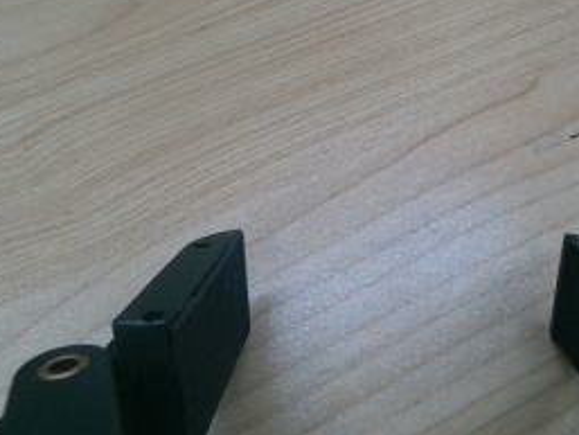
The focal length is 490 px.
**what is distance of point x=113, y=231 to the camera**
approximately 5.0 in

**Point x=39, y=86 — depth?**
approximately 6.1 in

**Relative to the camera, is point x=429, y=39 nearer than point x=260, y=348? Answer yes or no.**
no

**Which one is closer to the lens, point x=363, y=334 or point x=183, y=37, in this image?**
point x=363, y=334

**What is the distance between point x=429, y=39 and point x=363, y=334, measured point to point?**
approximately 3.8 in

